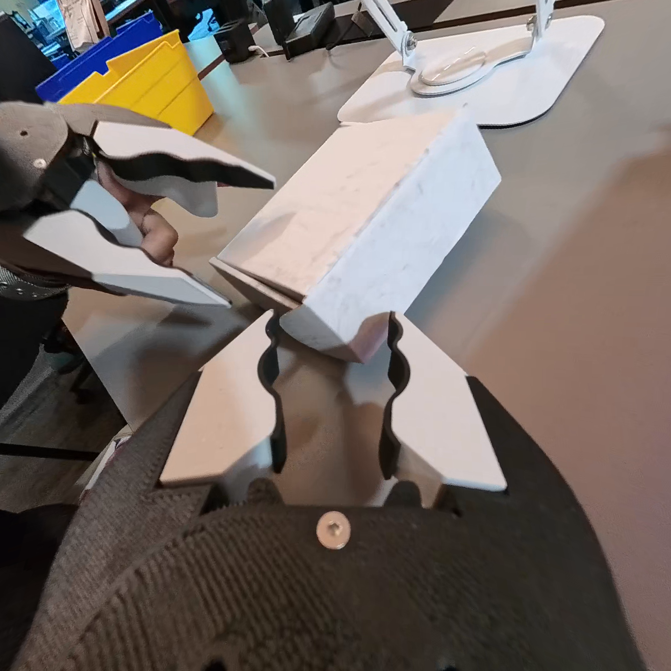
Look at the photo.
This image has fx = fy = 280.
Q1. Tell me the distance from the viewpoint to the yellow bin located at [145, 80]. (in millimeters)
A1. 398 millimeters

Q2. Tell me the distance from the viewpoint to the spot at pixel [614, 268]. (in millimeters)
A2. 158 millimeters

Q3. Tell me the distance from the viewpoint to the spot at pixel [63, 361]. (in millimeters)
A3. 1360 millimeters

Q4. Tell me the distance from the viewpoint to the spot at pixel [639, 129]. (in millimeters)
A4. 196 millimeters

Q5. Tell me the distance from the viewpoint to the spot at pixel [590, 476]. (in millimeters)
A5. 121 millimeters

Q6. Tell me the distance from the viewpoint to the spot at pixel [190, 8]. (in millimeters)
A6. 2096 millimeters

